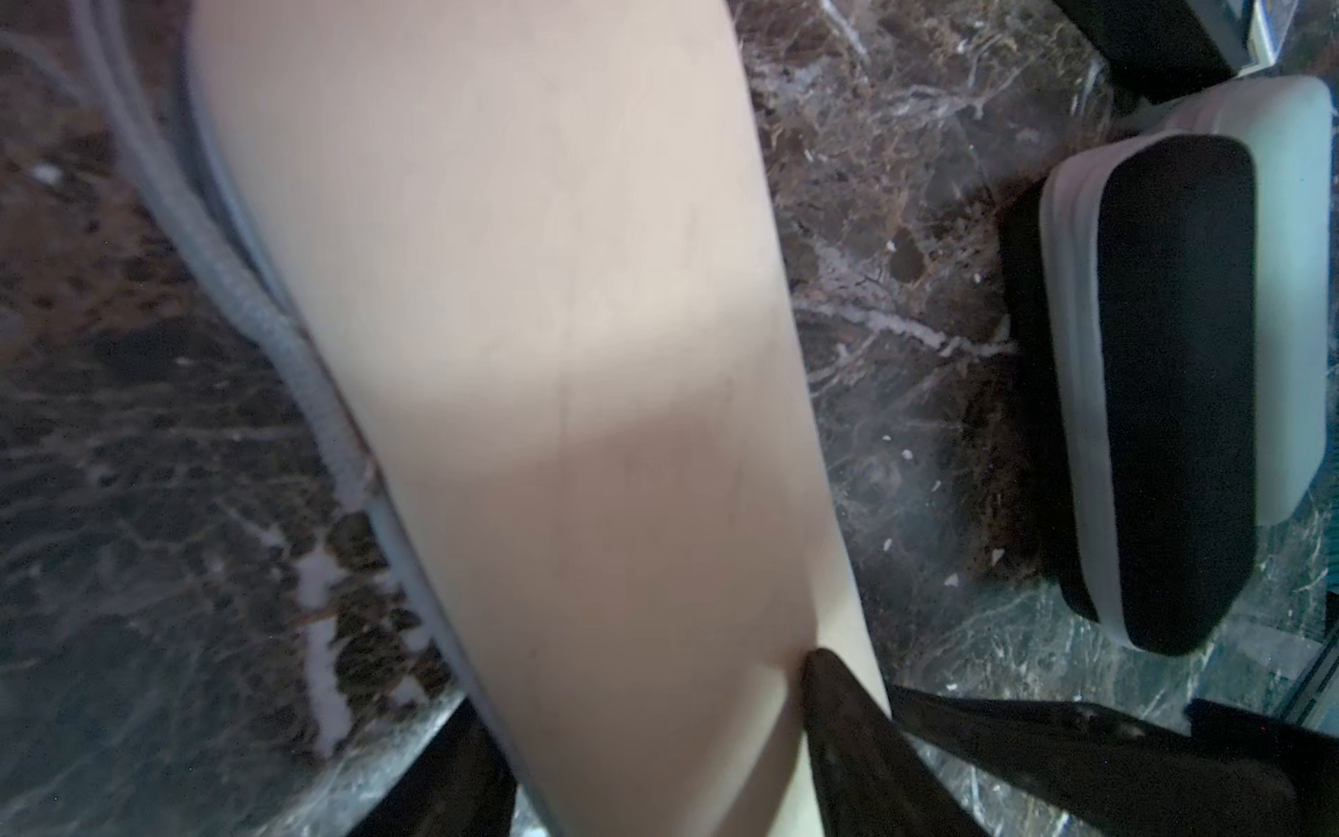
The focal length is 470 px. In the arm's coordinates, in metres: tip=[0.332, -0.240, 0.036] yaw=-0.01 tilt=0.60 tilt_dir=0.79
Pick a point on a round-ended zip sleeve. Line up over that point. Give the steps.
Round-ended zip sleeve: at (1174, 391)
Where the gripper would land: (658, 671)
Offset right in the image ≈ 0.176 m
Offset up in the image ≈ 0.052 m
Image right, in the arm's axes = (cos(yaw), sin(yaw)) = (cos(-0.01), sin(-0.01)) = (1.000, -0.010)
Image up, in the arm's axes = (-sin(yaw), cos(yaw)) = (0.010, 1.000)
Move = offset right · image right + offset up · image up = 0.176 · (1.000, -0.010) + 0.052 · (0.010, 1.000) = (0.177, 0.050) m
Goal = tip + move = (0.332, -0.240) + (0.177, 0.050) = (0.509, -0.190) m
Length of the move = √(0.177² + 0.050²) = 0.184 m
Already lined up (within 0.02 m)? 0.184 ≥ 0.02, so no
